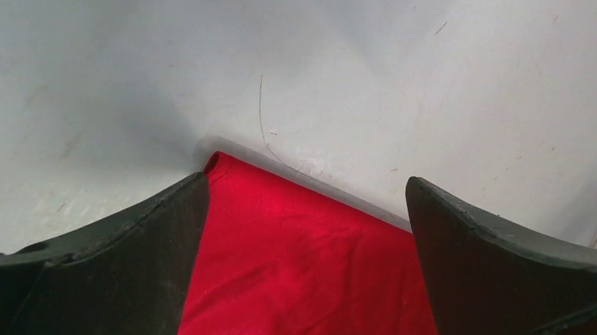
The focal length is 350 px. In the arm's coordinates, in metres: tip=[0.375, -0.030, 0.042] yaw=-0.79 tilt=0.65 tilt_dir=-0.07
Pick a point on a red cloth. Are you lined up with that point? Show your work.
Red cloth: pixel (308, 269)
Spot straight below the gripper: (274, 155)
Offset right in the image ~ 0.020 m
Offset up in the image ~ -0.092 m
Image right, in the arm's axes = (cos(yaw), sin(yaw)) = (cos(-0.79), sin(-0.79)) = (0.704, -0.710)
Image up, in the arm's axes = (-sin(yaw), cos(yaw)) = (0.710, 0.704)
Move = offset right * image right + offset up * image up = 0.020 * (0.704, -0.710) + (-0.092) * (0.710, 0.704) = (-0.051, -0.079) m
New position = tip + move = (0.375, -0.030) + (-0.051, -0.079) = (0.324, -0.109) m
Distance to move = sqrt((-0.051)**2 + (-0.079)**2) = 0.094 m
Lined up (within 0.02 m)? 0.094 >= 0.02, so no
